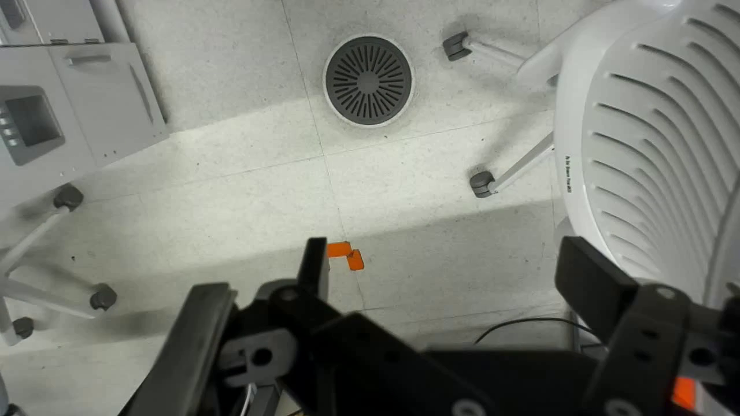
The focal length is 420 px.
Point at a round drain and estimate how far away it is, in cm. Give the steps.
Pixel: (368, 77)
Endpoints: (368, 35), (368, 126)
Size in pixels = 126 - 35 = 91 px
Real size ≈ 23.3 cm
Distance from the camera = focal length × real size / size in pixels = 420 × 23.3 / 91 = 107.5 cm
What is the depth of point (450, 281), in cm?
132.9
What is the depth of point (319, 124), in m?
1.189
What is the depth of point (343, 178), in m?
1.239
